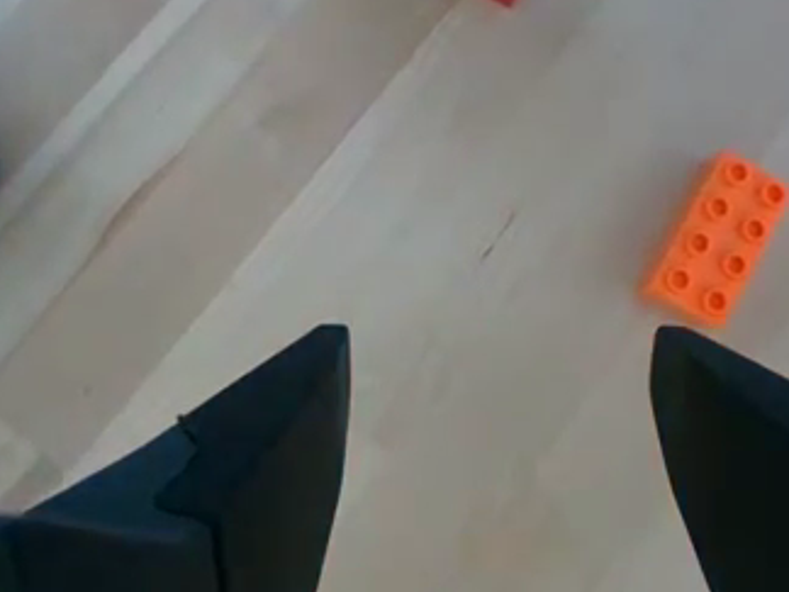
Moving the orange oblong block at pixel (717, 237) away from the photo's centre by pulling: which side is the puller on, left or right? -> Right.
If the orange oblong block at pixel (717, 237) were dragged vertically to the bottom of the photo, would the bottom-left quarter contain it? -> No.
